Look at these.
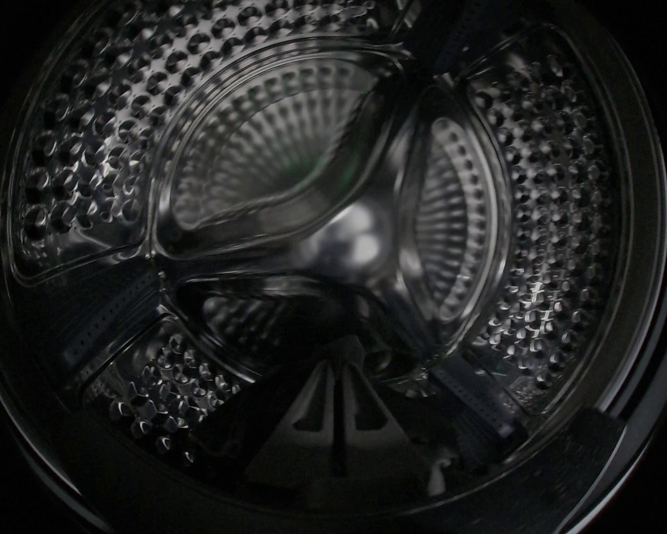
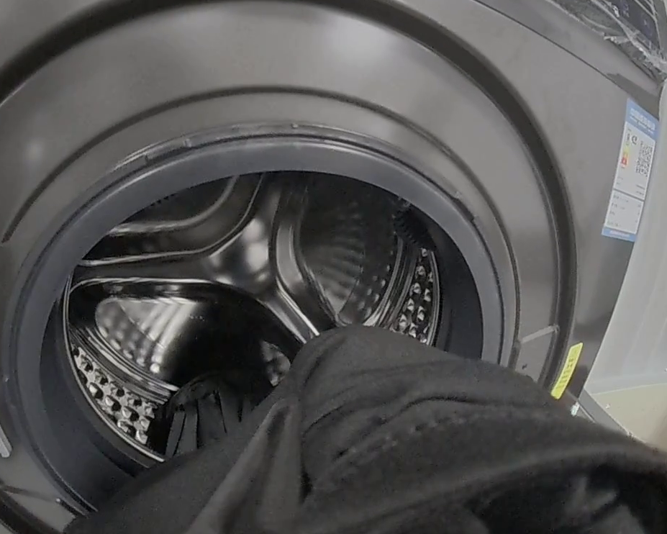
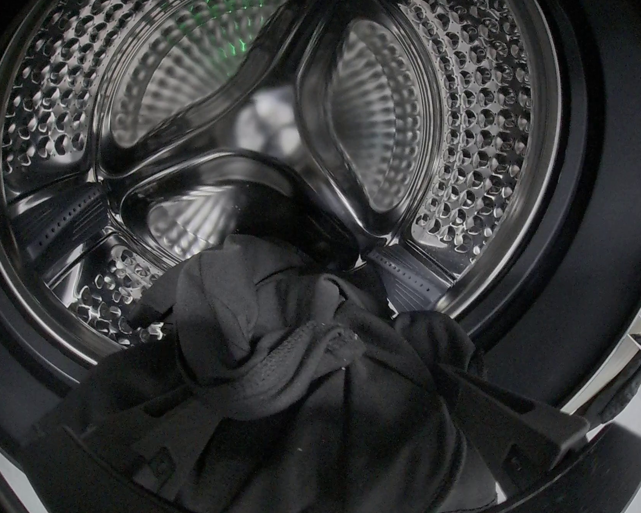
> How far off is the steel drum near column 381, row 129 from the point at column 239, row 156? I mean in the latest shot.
The Euclidean distance from the point at column 239, row 156 to the steel drum near column 381, row 129 measures 200 mm.
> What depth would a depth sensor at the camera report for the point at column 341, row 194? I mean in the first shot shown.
The point at column 341, row 194 sits 162 mm from the camera.
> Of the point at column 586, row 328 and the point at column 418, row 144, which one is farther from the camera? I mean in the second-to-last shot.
Of the point at column 418, row 144 and the point at column 586, row 328, the one farther from the camera is the point at column 586, row 328.
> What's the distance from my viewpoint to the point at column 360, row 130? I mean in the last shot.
The photo places the point at column 360, row 130 at a depth of 243 mm.
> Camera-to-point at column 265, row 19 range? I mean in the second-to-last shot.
The point at column 265, row 19 is at a depth of 147 mm.
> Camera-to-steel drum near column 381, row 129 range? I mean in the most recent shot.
The depth at the steel drum near column 381, row 129 is 259 mm.
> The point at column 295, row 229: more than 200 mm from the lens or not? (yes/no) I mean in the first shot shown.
No
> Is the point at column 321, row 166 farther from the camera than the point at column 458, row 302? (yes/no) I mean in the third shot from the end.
No
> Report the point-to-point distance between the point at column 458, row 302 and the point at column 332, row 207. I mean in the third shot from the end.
A string stretched from the point at column 458, row 302 to the point at column 332, row 207 would measure 251 mm.
